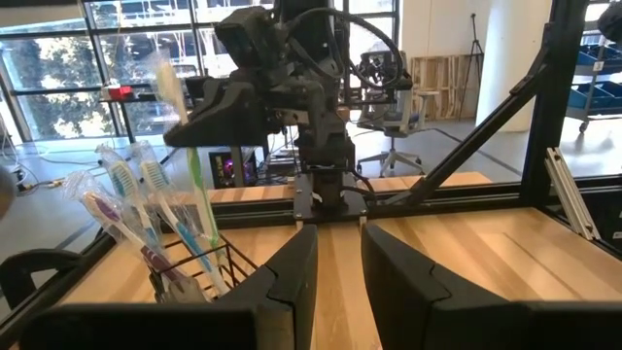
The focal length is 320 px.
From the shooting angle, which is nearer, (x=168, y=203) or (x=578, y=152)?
(x=168, y=203)

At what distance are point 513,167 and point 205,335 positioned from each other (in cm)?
339.7

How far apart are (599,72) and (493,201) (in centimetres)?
417.3

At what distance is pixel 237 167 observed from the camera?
188.4 cm

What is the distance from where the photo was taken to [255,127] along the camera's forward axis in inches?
11.23

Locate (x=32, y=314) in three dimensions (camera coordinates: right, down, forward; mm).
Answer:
(-329, 160, 366)

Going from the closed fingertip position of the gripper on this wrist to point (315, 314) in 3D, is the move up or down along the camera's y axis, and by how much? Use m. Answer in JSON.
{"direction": "down", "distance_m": 0.133}

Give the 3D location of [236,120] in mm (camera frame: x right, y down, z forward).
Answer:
(-68, -51, 279)

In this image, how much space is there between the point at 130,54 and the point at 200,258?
4.274m

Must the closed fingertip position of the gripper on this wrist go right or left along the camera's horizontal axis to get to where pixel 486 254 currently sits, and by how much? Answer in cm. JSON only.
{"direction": "right", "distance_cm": 23.0}

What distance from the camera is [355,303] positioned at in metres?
0.361

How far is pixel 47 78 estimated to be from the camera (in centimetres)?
380.6

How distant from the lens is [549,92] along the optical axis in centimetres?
48.2

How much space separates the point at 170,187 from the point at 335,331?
0.218 metres

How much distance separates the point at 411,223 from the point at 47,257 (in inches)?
21.06

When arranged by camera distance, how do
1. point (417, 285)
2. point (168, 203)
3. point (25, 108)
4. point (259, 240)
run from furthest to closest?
point (25, 108) > point (259, 240) > point (168, 203) > point (417, 285)

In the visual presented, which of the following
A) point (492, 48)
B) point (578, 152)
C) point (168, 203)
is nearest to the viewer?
point (168, 203)

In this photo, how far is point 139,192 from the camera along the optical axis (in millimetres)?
276

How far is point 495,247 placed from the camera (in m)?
0.446

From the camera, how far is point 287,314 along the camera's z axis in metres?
0.048

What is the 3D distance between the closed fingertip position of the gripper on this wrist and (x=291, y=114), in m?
0.187

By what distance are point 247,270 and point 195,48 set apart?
3859 millimetres

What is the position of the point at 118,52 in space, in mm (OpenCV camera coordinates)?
(-2319, -1499, 3703)

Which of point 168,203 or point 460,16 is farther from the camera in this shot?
point 460,16

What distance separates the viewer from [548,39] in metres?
0.462

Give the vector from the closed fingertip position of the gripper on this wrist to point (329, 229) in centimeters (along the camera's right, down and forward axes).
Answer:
(1.8, 6.7, 41.2)
